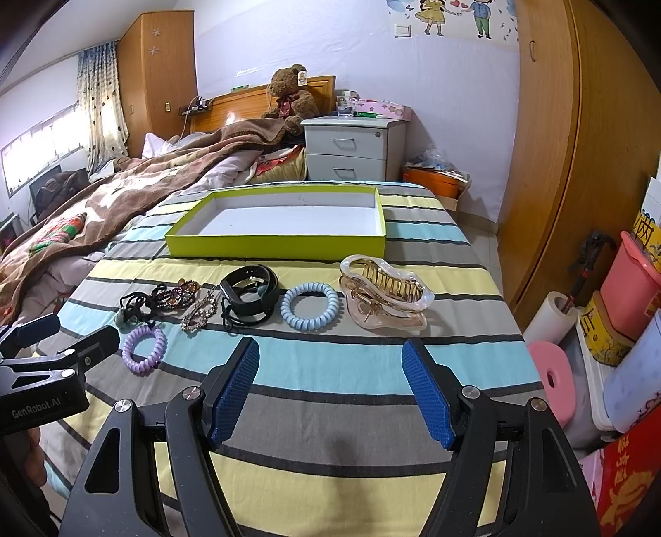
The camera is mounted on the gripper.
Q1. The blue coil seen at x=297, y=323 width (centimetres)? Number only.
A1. 5.1

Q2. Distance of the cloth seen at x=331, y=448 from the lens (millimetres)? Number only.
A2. 131

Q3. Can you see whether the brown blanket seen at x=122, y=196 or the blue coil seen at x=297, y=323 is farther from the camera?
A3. brown blanket

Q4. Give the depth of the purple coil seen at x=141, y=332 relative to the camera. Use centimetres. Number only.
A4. 19.6

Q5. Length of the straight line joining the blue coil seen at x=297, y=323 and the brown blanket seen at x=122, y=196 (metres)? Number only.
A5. 0.940

